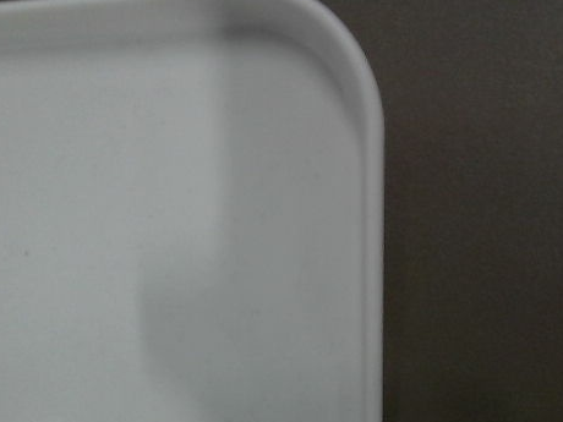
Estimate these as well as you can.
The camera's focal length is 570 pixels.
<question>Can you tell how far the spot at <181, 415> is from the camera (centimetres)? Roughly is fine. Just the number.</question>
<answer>19</answer>
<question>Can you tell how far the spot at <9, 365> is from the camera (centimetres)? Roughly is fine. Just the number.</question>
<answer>21</answer>
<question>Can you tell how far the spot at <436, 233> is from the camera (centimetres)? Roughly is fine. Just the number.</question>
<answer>16</answer>
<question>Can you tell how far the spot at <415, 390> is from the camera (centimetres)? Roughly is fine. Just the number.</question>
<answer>17</answer>
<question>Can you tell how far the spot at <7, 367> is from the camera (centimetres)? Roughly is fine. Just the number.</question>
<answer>21</answer>
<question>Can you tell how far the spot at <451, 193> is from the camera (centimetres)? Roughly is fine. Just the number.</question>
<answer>16</answer>
